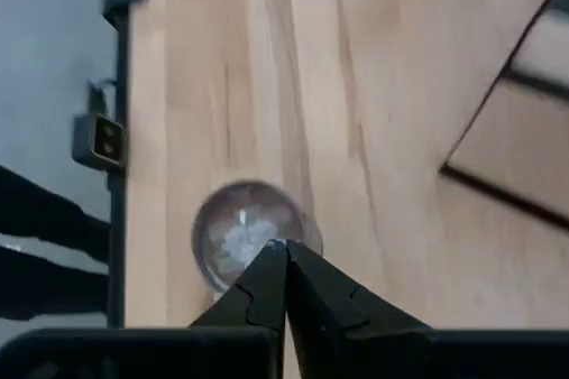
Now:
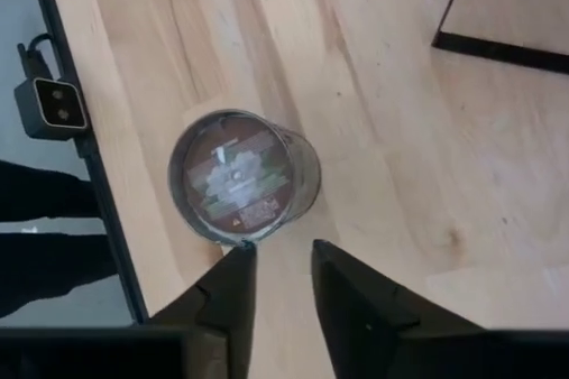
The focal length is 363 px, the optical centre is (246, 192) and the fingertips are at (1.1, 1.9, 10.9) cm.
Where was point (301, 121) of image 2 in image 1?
[314, 207]
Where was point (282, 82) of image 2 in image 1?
[305, 171]
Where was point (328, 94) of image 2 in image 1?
[342, 191]
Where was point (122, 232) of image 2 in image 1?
[124, 268]
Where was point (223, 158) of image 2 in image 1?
[244, 221]
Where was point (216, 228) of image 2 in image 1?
[220, 280]
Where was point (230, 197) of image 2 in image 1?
[241, 256]
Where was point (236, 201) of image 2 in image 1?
[245, 261]
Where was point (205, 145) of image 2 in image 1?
[231, 206]
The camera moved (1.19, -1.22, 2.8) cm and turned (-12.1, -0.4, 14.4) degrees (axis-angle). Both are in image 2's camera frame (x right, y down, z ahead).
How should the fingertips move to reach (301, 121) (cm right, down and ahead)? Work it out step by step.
Same point in image 1: (314, 207)
Lens distortion: small
With the camera's turn undone = (314, 207) rotated by (12.1, 0.4, -14.4) degrees = (310, 112)
Shift in x = 310 - 301 = 9 px, too small to triangulate
Depth by eye: about 27.4 cm
Right of the camera = (x - centre x) * depth / focal length = (301 - 246) * 27.4 / 363 = 4.2 cm
Down from the camera = (y - centre y) * depth / focal length = (121 - 192) * 27.4 / 363 = -5.4 cm
From the fingertips = (right, down, depth) - fingertips = (4.2, -5.4, 27.4) - (1.1, 1.9, 10.9) = (3.1, -7.3, 16.5) cm
If I closed now, would that point be between the fingertips? no
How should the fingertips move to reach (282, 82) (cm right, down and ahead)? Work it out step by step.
Same point in image 1: (305, 171)
Lens distortion: small
With the camera's turn undone = (305, 171) rotated by (12.1, 0.4, -14.4) degrees = (293, 77)
Shift in x = 293 - 282 = 11 px
Pixels from centre = 293 - 246 = 47 px
Depth = (focal length * move right - pixels from centre * move ahead) / shift = (363 * 1.19 - 47 * 2.8) / 11 = (431.97 - 131.6) / 11 = 300.37 / 11 = 27.3 cm
Right of the camera = (x - centre x) * depth / focal length = (282 - 246) * 27.3 / 363 = 2.7 cm
Down from the camera = (y - centre y) * depth / focal length = (82 - 192) * 27.3 / 363 = -8.3 cm
From the fingertips = (right, down, depth) - fingertips = (2.7, -8.3, 27.3) - (1.1, 1.9, 10.9) = (1.6, -10.2, 16.4) cm
If I closed now, would that point be between the fingertips? no
